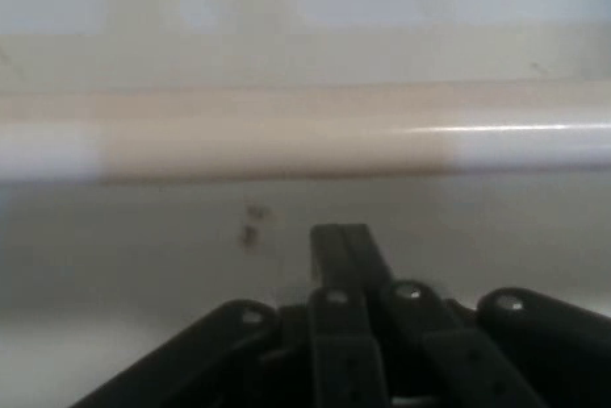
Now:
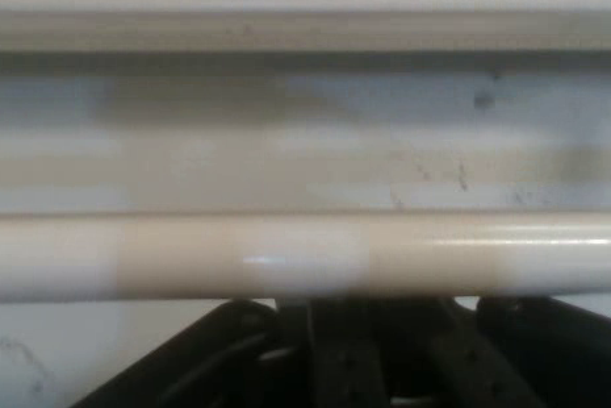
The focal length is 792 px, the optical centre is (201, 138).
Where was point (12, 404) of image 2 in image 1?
out of view
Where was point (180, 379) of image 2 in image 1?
on the gripper
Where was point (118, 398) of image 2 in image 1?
on the gripper
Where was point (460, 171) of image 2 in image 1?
out of view
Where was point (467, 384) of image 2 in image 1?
on the gripper
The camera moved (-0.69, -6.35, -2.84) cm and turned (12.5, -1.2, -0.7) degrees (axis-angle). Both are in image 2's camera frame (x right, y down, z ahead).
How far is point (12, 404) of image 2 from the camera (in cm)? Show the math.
In image 1: out of view, so can't triangulate
Depth by eye ≈ 32.0 cm
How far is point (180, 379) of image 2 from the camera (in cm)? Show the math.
In image 1: it moves with the camera, so can't triangulate
Depth by eye ≈ 11.3 cm
